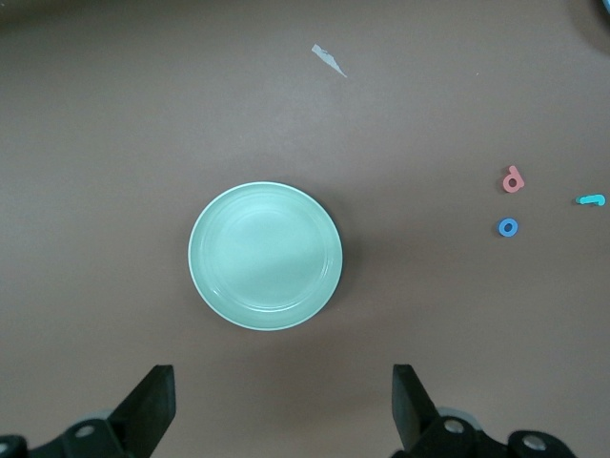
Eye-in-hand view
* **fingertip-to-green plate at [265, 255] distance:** 13.2 inches
